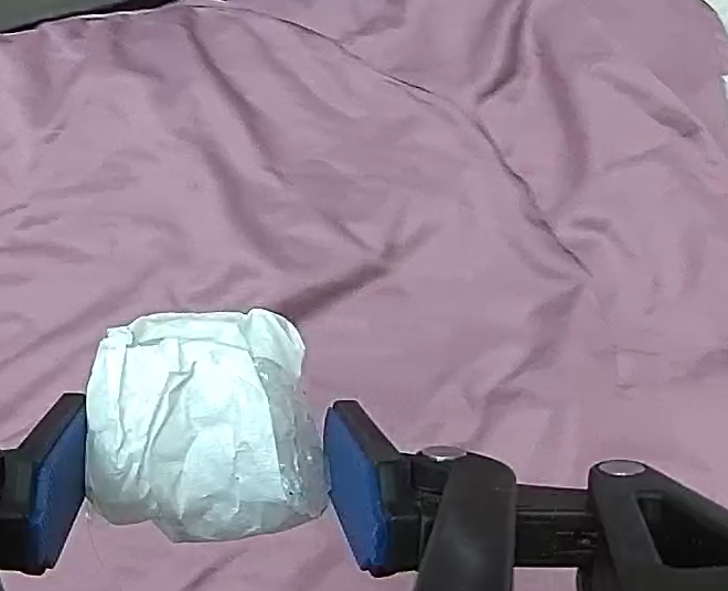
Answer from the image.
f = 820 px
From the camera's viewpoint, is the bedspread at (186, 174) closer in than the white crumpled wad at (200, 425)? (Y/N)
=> N
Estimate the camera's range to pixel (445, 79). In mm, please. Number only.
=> 449
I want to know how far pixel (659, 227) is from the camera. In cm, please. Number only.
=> 37.5
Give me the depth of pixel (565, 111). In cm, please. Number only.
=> 41.9
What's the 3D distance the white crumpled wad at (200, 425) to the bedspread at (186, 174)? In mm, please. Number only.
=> 334
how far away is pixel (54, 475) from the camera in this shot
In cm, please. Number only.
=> 10.2
